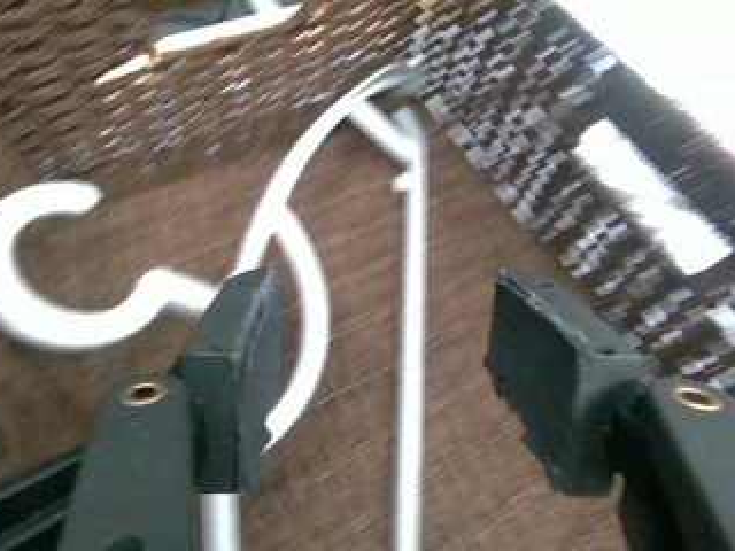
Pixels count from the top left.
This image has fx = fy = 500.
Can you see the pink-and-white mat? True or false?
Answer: False.
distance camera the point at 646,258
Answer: 24.3 cm.
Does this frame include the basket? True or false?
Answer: True.
